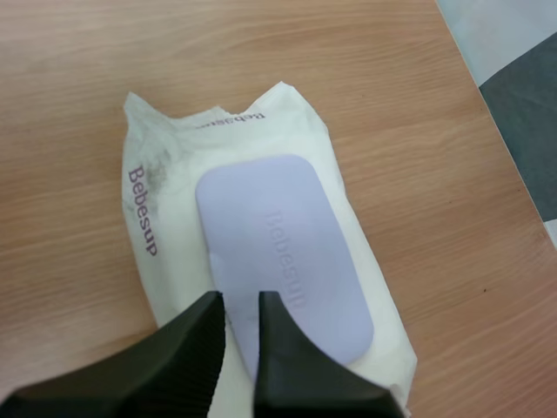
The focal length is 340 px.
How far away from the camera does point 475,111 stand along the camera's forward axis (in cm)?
33.4

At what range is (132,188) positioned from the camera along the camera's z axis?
0.17 metres

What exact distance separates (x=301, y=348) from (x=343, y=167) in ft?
0.69

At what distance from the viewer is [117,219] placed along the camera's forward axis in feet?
0.68

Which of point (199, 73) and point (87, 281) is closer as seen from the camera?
point (87, 281)

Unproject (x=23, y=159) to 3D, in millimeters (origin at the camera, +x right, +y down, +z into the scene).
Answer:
(-157, -32, 203)

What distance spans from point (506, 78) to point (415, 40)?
0.10 m

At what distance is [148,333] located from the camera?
0.625 ft

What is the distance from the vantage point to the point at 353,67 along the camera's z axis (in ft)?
1.00

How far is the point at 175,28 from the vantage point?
0.26 m

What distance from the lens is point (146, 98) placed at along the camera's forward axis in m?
0.24

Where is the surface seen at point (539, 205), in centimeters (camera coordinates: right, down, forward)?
(24.9, -0.6, 32.1)

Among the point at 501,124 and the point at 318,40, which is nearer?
the point at 318,40

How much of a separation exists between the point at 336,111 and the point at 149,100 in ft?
0.49

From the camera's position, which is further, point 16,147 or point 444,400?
point 444,400

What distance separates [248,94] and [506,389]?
291 millimetres

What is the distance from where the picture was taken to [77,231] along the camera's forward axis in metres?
0.20

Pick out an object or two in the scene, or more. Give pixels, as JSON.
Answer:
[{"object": "lid", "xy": [283, 245]}]
